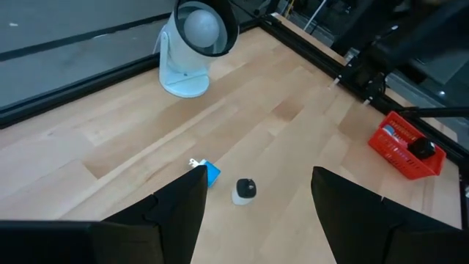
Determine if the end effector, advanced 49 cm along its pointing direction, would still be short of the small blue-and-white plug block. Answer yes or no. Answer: no
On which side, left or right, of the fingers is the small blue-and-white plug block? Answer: left
